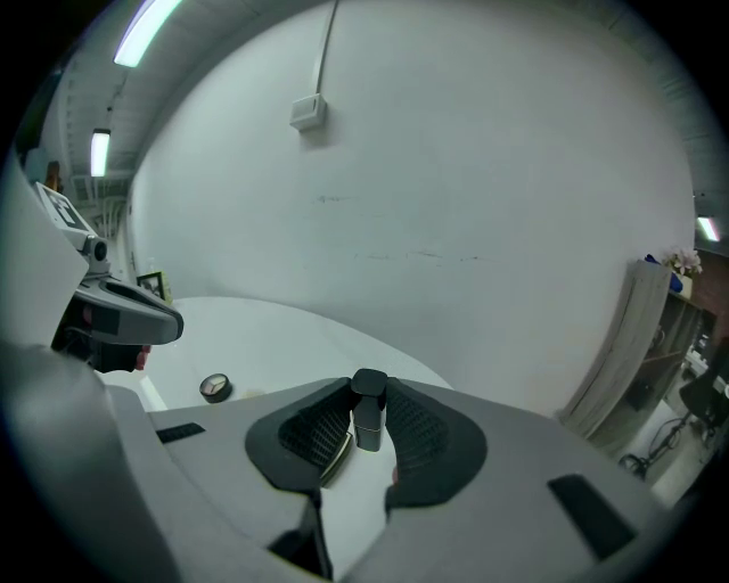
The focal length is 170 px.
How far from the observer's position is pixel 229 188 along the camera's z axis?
18.83 inches

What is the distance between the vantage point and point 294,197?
0.43 metres

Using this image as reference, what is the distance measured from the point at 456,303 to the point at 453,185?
28.2 cm

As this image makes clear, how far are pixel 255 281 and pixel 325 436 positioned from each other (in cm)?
64.3

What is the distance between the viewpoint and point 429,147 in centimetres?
31.2

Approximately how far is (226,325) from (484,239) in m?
0.70

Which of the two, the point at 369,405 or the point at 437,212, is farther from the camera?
the point at 437,212

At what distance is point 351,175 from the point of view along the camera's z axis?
379mm

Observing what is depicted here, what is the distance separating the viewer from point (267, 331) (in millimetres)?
385

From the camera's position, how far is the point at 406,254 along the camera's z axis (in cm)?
40.7

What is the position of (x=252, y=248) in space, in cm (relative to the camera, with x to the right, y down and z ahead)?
(-41.6, -17.4, 52.5)

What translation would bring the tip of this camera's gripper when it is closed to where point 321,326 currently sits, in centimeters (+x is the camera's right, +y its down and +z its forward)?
(-11.9, 1.8, 32.5)

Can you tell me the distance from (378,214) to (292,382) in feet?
1.30

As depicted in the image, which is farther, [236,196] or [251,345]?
[236,196]

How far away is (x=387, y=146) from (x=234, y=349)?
0.58 meters

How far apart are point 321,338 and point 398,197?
37.1cm

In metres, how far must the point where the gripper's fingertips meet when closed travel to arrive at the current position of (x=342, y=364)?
0.21

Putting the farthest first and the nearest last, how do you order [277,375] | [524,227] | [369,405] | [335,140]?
[335,140] > [524,227] > [277,375] > [369,405]

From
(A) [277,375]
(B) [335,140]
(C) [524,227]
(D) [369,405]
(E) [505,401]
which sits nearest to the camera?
(D) [369,405]

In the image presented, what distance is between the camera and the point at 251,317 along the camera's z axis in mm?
452

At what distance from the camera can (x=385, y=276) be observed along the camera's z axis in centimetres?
43.6

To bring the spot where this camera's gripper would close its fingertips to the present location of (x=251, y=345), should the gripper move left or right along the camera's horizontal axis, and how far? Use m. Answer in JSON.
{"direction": "left", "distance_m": 0.256}

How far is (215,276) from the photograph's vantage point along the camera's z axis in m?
0.63

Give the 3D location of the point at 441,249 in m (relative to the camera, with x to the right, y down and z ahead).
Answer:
(0.165, -0.114, 0.381)

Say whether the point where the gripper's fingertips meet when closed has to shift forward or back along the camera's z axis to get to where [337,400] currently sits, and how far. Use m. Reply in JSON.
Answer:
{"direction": "back", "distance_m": 0.018}

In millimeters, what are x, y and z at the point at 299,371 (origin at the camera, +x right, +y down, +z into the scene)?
(-125, 127, 275)

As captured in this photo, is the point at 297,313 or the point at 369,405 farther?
the point at 297,313
